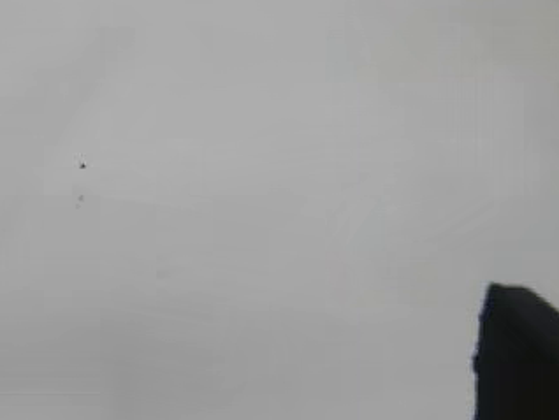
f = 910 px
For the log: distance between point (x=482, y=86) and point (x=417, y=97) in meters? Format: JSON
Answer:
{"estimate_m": 0.033}
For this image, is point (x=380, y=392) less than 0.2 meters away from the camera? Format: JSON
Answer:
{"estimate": false}
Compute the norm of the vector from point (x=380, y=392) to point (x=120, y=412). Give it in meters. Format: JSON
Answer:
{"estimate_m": 0.104}
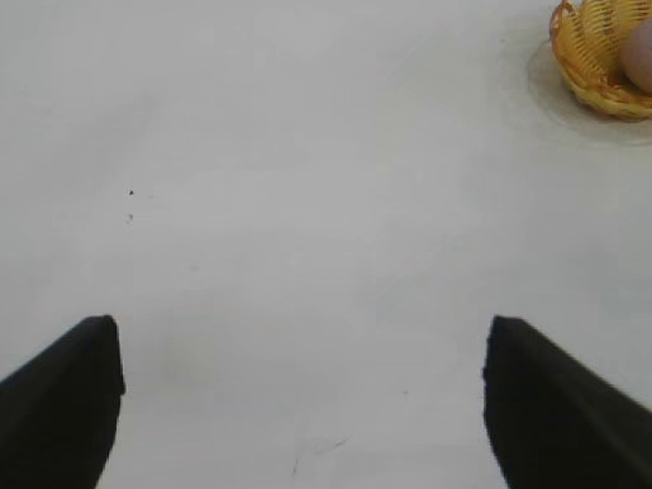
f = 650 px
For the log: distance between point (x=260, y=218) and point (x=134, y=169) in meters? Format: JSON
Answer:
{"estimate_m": 0.094}
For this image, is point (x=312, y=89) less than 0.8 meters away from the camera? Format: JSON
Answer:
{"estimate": true}
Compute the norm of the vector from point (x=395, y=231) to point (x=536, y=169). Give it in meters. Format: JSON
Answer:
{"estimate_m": 0.103}
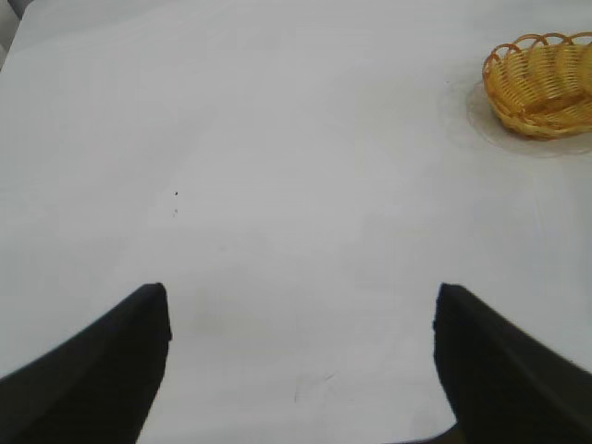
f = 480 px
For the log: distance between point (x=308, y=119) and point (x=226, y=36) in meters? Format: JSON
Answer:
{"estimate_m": 0.169}
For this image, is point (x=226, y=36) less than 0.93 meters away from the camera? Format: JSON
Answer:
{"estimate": true}
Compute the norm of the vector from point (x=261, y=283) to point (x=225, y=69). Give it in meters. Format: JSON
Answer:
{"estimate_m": 0.263}
